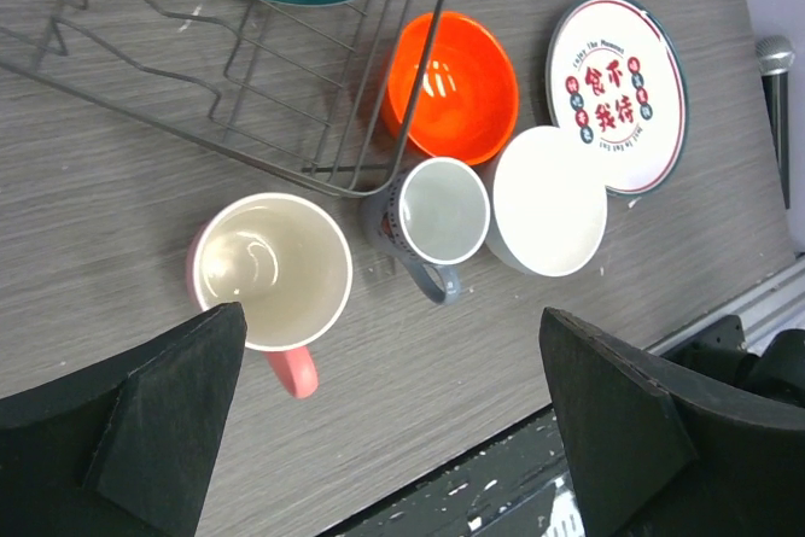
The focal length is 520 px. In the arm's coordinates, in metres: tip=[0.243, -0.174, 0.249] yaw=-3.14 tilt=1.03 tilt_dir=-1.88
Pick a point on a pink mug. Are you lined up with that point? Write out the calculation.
Pink mug: at (269, 262)
Going straight down, the gripper lands at: (235, 300)
Error right in the image: about 0.022 m
Error up in the image: about 0.026 m
Image right, in the arm's axes = (cos(yaw), sin(yaw)) = (cos(-3.14), sin(-3.14)) = (-1.000, -0.002)
Image up, in the arm's axes = (-sin(yaw), cos(yaw)) = (0.002, -1.000)
Move = error right * image right + error up * image up = 0.022 * (-1.000, -0.002) + 0.026 * (0.002, -1.000) = (-0.022, -0.026) m
Target = tip + move = (0.243, -0.174) + (-0.022, -0.026) = (0.221, -0.200) m
Distance to move = sqrt((-0.022)^2 + (-0.026)^2) = 0.034 m
Lined up (within 0.02 m)? 0.034 >= 0.02, so no
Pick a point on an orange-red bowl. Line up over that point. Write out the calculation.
Orange-red bowl: at (468, 101)
Going straight down, the gripper lands at: (235, 300)
Error right in the image: about 0.167 m
Error up in the image: about 0.155 m
Image right, in the arm's axes = (cos(yaw), sin(yaw)) = (cos(-3.14), sin(-3.14)) = (-1.000, -0.002)
Image up, in the arm's axes = (-sin(yaw), cos(yaw)) = (0.002, -1.000)
Move = error right * image right + error up * image up = 0.167 * (-1.000, -0.002) + 0.155 * (0.002, -1.000) = (-0.167, -0.155) m
Target = tip + move = (0.243, -0.174) + (-0.167, -0.155) = (0.076, -0.329) m
Distance to move = sqrt((-0.167)^2 + (-0.155)^2) = 0.228 m
Lined up to begin with (within 0.02 m)? 0.228 >= 0.02, so no
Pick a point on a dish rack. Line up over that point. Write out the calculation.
Dish rack: at (244, 73)
Going straight down, the gripper lands at: (235, 300)
Error right in the image: about 0.000 m
Error up in the image: about 0.158 m
Image right, in the arm's axes = (cos(yaw), sin(yaw)) = (cos(-3.14), sin(-3.14)) = (-1.000, -0.002)
Image up, in the arm's axes = (-sin(yaw), cos(yaw)) = (0.002, -1.000)
Move = error right * image right + error up * image up = 0.000 * (-1.000, -0.002) + 0.158 * (0.002, -1.000) = (0.000, -0.158) m
Target = tip + move = (0.243, -0.174) + (0.000, -0.158) = (0.243, -0.332) m
Distance to move = sqrt(0.000^2 + (-0.158)^2) = 0.158 m
Lined up to begin with (within 0.02 m)? 0.158 >= 0.02, so no
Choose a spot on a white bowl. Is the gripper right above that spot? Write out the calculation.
White bowl: at (543, 177)
Going straight down, the gripper lands at: (235, 300)
Error right in the image: about 0.234 m
Error up in the image: about 0.100 m
Image right, in the arm's axes = (cos(yaw), sin(yaw)) = (cos(-3.14), sin(-3.14)) = (-1.000, -0.002)
Image up, in the arm's axes = (-sin(yaw), cos(yaw)) = (0.002, -1.000)
Move = error right * image right + error up * image up = 0.234 * (-1.000, -0.002) + 0.100 * (0.002, -1.000) = (-0.234, -0.100) m
Target = tip + move = (0.243, -0.174) + (-0.234, -0.100) = (0.009, -0.274) m
Distance to move = sqrt((-0.234)^2 + (-0.100)^2) = 0.254 m
Lined up (within 0.02 m)? 0.254 >= 0.02, so no
